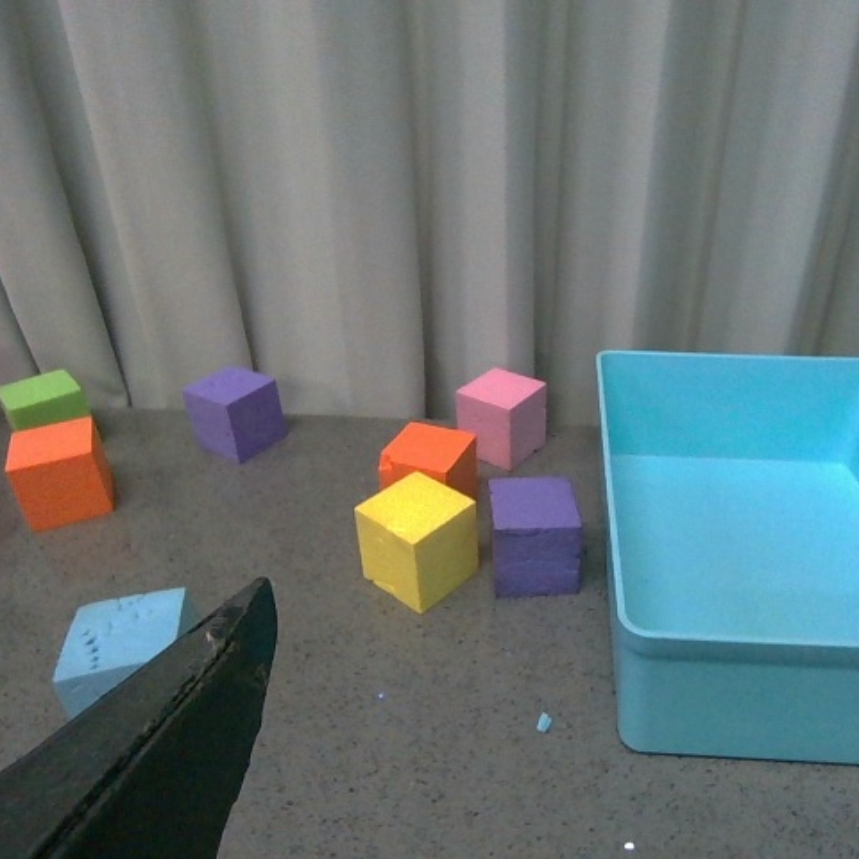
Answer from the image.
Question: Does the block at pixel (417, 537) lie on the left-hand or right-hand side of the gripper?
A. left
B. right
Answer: A

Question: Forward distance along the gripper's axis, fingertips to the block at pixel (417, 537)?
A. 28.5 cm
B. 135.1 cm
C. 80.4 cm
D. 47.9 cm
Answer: A

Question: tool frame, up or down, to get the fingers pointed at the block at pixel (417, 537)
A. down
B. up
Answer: A

